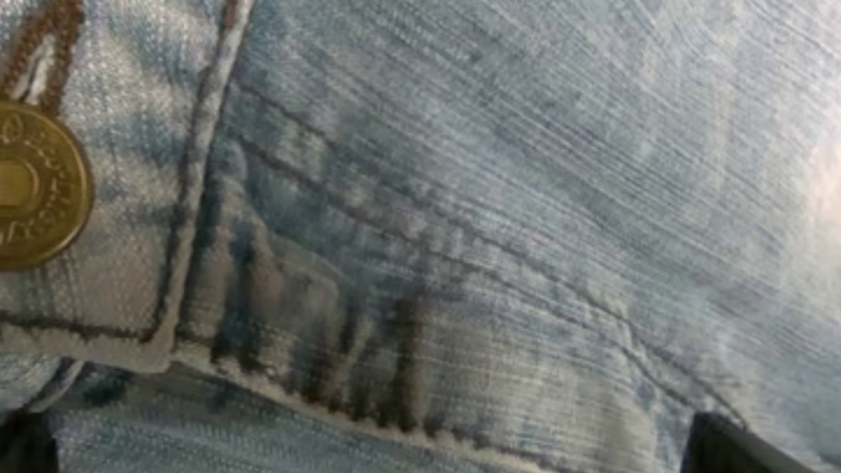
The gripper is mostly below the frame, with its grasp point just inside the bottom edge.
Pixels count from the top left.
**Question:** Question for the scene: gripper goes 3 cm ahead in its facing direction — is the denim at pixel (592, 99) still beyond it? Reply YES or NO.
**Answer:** YES

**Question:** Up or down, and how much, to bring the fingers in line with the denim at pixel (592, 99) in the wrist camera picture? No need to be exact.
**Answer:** 2 cm up relative to the gripper axis.

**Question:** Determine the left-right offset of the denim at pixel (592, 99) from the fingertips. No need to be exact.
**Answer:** My estimate is 5 cm to the right.

